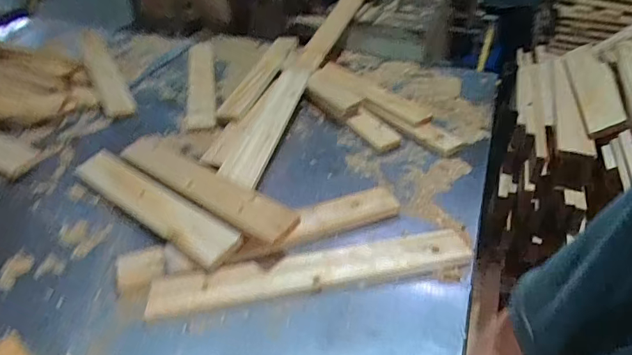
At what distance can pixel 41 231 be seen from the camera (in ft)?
2.751

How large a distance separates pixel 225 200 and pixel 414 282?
1.171ft

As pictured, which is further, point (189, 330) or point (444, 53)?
point (444, 53)

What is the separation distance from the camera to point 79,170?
3.193 feet

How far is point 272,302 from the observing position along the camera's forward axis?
701 millimetres

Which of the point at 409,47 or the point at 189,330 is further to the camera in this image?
the point at 409,47

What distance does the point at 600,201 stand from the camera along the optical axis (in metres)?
0.960

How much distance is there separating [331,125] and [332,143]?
0.076m

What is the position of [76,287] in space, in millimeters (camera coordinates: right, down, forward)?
(-393, 181, 733)

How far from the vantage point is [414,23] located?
168.1 cm

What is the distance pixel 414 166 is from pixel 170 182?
0.540 metres

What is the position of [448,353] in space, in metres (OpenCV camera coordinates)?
(0.188, 0.249, 0.633)

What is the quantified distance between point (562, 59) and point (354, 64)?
2.119ft

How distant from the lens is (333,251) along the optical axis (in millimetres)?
770

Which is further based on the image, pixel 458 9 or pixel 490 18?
pixel 490 18

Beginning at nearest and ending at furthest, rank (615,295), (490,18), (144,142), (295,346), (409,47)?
1. (615,295)
2. (295,346)
3. (144,142)
4. (409,47)
5. (490,18)

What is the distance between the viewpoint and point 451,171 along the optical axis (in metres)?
1.018

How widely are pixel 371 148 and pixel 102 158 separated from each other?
24.22 inches

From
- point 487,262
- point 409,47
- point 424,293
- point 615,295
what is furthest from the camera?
point 409,47

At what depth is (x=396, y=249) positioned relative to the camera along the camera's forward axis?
77.4 centimetres

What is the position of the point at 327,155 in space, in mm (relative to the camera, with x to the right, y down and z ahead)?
(26, -52, 1058)

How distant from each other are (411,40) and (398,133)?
0.660 metres

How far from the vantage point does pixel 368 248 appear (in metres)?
0.779
